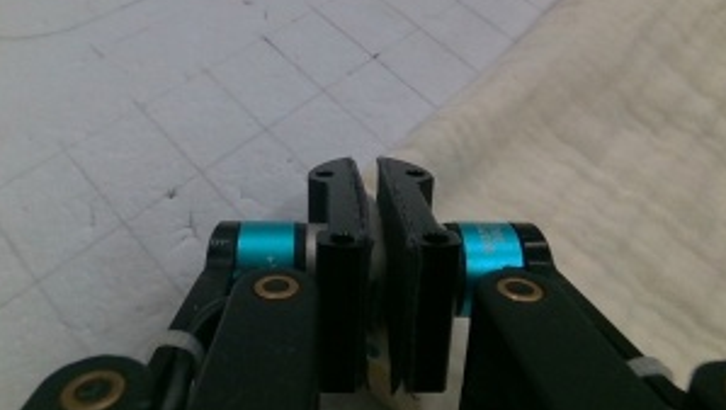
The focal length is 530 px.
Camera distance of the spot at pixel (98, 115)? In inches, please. I'd say 4.7 in.
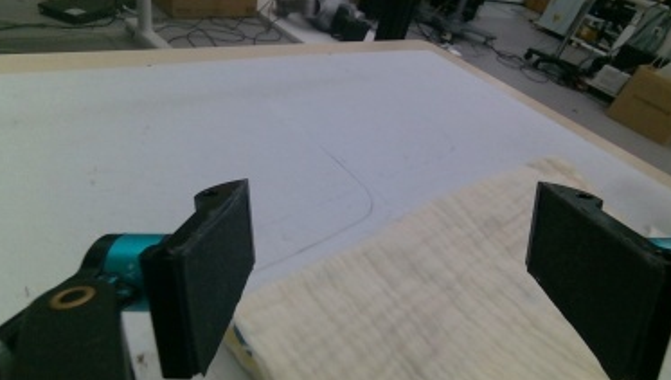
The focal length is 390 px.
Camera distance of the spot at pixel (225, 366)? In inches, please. I'd say 6.3 in.
